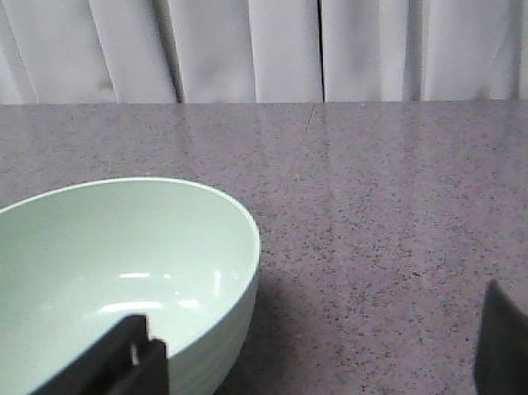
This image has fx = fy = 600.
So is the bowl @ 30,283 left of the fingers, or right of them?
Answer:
Left for the bowl @ 30,283.
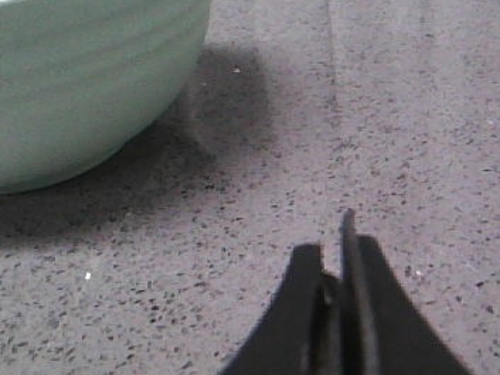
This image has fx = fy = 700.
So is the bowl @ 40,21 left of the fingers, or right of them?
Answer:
Left for the bowl @ 40,21.
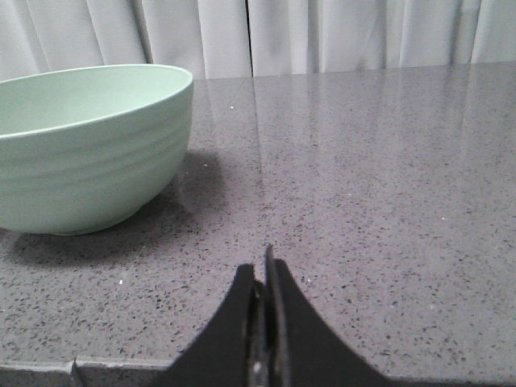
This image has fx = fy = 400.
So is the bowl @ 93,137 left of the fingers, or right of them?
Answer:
Left for the bowl @ 93,137.
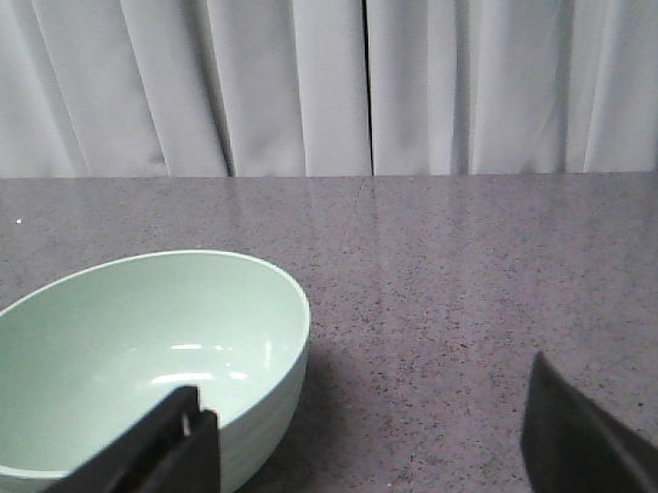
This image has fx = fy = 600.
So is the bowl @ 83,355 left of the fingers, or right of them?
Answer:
Left for the bowl @ 83,355.
